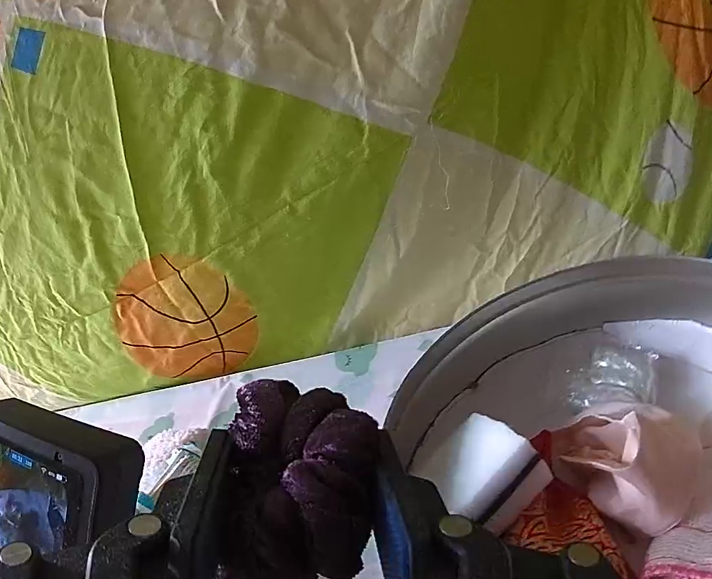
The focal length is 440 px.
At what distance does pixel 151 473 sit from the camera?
27.1cm

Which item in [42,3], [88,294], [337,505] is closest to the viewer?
[337,505]

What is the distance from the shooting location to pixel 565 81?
0.29 meters

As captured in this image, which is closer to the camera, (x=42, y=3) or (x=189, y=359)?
(x=42, y=3)

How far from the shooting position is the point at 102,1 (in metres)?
0.24

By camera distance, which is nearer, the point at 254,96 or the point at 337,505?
the point at 337,505

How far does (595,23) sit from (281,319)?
0.37m

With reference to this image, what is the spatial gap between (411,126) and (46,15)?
12.45 inches

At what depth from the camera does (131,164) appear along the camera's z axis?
306 mm

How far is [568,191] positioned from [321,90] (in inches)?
8.27

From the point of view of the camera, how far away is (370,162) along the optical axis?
31.2 centimetres

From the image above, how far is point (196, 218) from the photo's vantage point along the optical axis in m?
0.33

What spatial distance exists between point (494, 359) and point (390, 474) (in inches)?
8.11

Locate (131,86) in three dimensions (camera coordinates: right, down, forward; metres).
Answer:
(-0.164, -0.160, 0.278)

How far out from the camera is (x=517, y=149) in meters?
0.32

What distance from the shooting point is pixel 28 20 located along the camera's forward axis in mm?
244

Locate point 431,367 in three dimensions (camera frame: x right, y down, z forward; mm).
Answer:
(44, 44, 246)

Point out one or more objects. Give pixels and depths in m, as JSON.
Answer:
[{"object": "white sponge", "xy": [498, 466], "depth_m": 0.159}, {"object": "round blue cookie tin", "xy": [434, 380], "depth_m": 0.249}, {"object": "dark purple scrunchie", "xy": [302, 491], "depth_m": 0.090}, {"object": "pink pouch", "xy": [634, 466], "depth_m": 0.137}]
